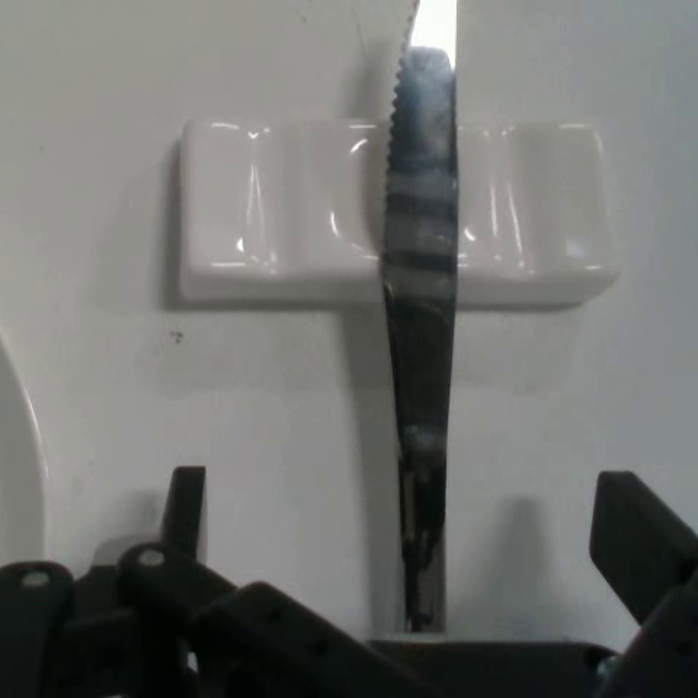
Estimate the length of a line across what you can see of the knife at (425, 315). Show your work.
Actual span ≈ 1.5 cm
Edges: (385, 314), (452, 316)
Span in the image = sqrt((452 - 385)^2 + (316 - 314)^2) = 67 px
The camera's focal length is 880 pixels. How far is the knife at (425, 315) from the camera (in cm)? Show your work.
Distance = focal length * actual span / span in the image = 880 * 1.5 / 67 = 19.7 cm
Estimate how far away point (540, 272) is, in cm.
20.7
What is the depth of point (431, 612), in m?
0.204
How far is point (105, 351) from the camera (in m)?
0.220
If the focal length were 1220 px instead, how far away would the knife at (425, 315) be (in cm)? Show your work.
Distance = focal length * actual span / span in the image = 1220 * 1.5 / 67 = 27.3 cm
